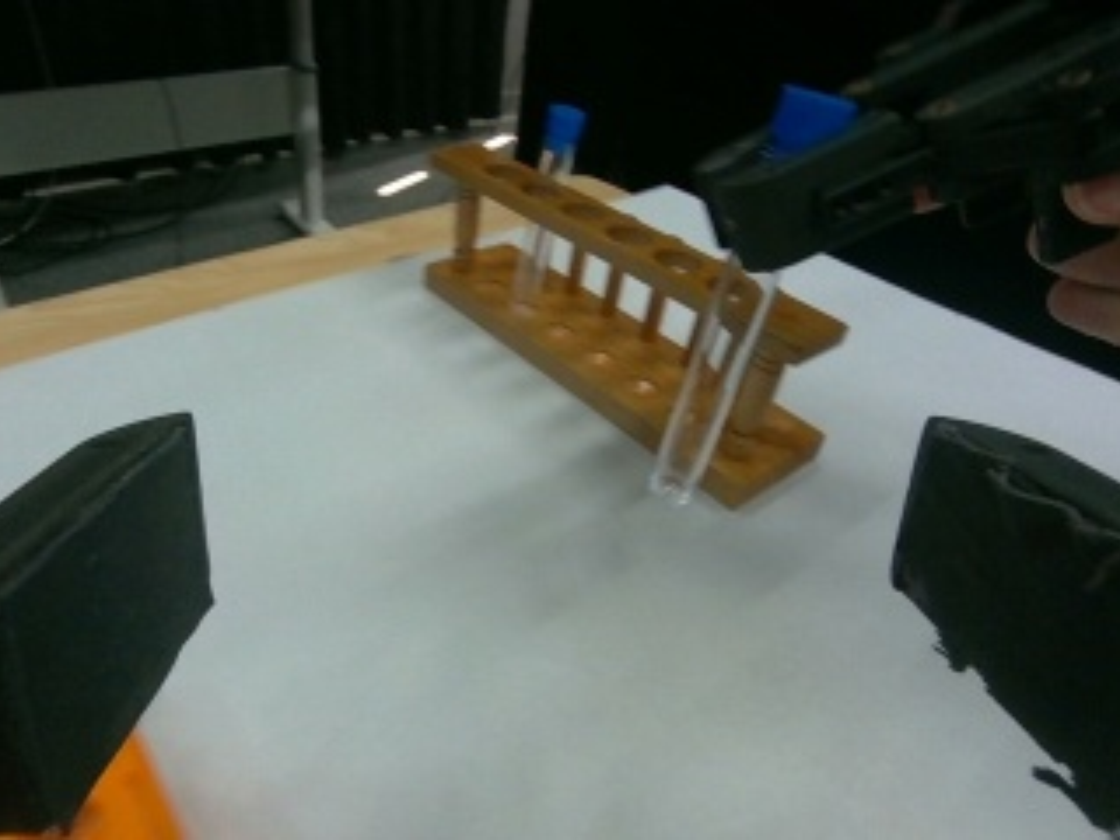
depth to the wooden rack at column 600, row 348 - 409 mm
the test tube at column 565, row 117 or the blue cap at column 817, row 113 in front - the blue cap
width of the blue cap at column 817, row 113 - 15 mm
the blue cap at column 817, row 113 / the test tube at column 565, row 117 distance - 214 mm
